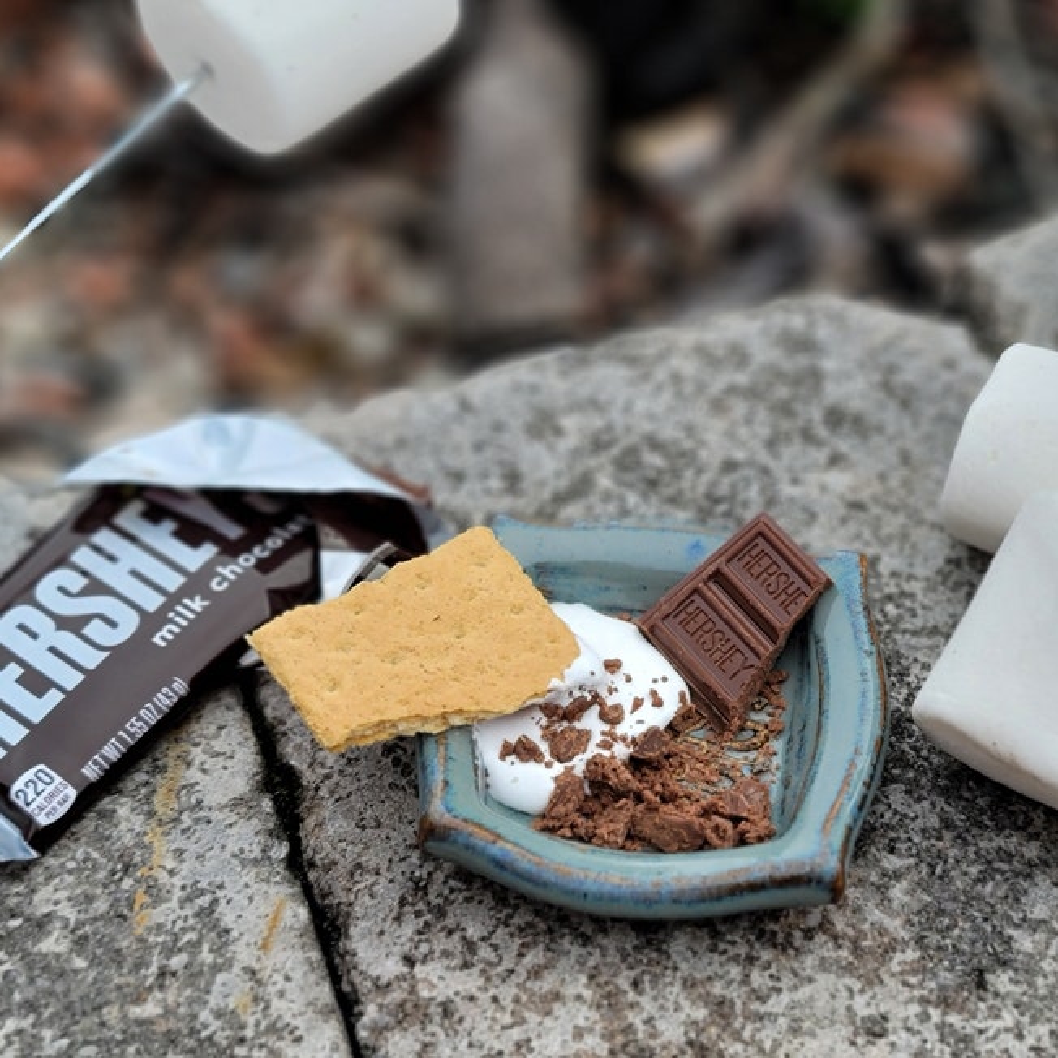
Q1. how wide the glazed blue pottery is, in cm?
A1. 9.7 cm

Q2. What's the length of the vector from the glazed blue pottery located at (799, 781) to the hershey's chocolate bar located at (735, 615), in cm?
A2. 3.9 cm

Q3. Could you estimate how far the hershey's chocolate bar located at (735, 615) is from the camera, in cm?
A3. 48.6 cm

